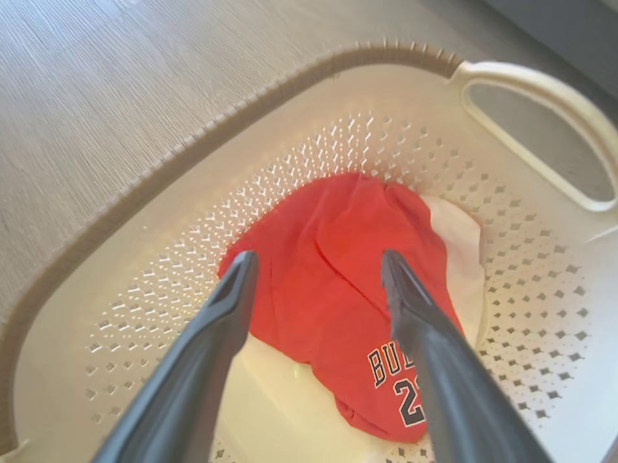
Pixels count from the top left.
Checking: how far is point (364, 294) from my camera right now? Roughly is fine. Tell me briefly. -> It's 23 cm away.
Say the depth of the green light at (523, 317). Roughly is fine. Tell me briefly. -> I can't see the green light here.
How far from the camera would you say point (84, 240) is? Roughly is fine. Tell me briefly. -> The depth is 15 cm.
